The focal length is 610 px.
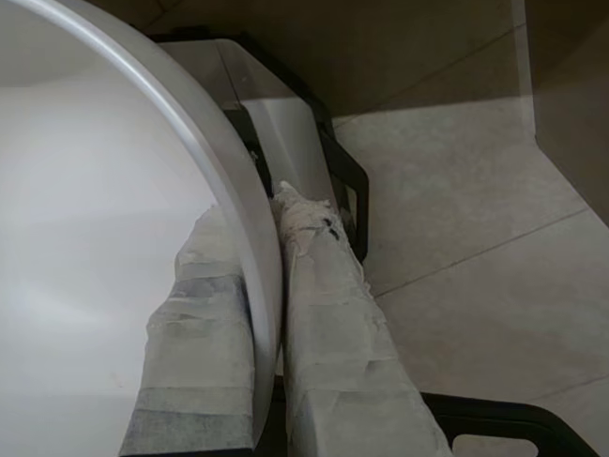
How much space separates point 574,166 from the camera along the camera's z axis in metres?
0.778

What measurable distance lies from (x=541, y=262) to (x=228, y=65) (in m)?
0.624

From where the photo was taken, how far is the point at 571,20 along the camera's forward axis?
69.9 cm

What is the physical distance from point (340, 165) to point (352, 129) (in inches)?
5.43

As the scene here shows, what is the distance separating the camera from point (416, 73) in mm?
961

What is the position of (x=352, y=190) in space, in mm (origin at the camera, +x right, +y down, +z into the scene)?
(72, -59, 987)

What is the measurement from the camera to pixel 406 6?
0.922 m

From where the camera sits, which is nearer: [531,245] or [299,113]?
[299,113]

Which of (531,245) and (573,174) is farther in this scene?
(531,245)

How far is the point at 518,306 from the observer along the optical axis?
1.107 meters

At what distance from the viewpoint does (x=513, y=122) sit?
0.982 m

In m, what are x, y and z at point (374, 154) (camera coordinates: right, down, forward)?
(0.110, -0.120, 1.019)

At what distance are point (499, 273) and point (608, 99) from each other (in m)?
0.504

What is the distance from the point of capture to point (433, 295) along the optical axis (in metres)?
1.113

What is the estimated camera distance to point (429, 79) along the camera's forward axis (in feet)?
3.162

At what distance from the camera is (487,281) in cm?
109.3

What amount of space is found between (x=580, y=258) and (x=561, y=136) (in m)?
0.323

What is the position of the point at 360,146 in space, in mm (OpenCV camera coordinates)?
(87, -132, 1016)

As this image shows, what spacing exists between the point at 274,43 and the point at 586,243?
596 millimetres

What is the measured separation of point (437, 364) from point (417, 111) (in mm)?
480
